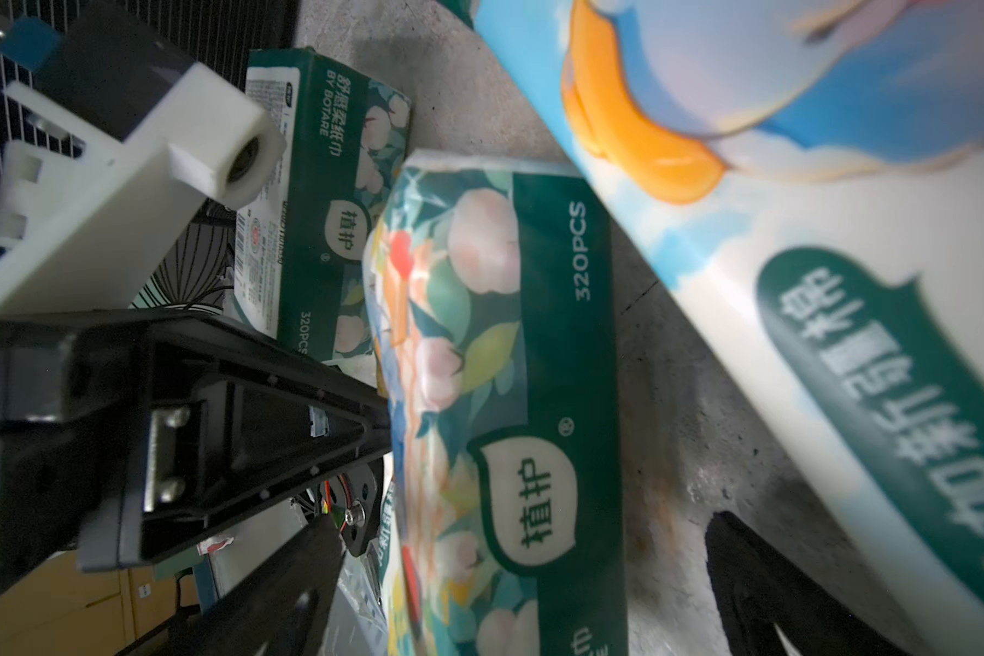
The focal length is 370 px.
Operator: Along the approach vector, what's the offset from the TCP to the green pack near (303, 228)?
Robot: About 114 mm.
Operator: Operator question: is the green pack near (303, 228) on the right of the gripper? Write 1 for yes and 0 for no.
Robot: 0
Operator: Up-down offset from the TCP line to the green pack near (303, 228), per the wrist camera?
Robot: 47 mm up.
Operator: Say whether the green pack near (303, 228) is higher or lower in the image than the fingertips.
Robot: Higher.
